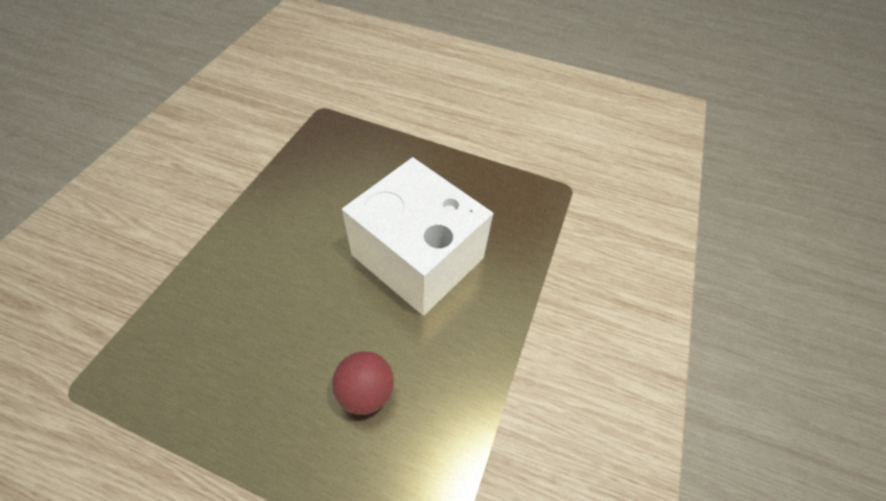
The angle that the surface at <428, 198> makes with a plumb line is 90 degrees.
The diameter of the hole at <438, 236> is 2.8 cm.
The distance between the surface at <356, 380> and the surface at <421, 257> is 11.6 cm.
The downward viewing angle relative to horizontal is 56 degrees.
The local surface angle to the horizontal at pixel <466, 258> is 90 degrees.
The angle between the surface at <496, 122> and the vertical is 90 degrees.
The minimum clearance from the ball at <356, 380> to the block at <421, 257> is 6.5 cm.
